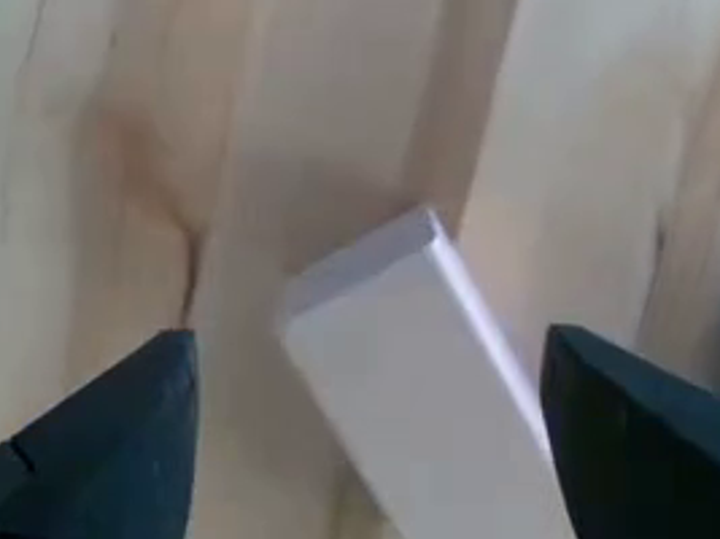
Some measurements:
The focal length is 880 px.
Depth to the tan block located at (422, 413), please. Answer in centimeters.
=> Its depth is about 14.4 cm.
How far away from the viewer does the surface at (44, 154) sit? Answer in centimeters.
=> 15.5 cm, roughly.
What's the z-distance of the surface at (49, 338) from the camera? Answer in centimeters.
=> The camera is 16.4 cm from the surface at (49, 338).
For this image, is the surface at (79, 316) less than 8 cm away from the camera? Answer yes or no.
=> no
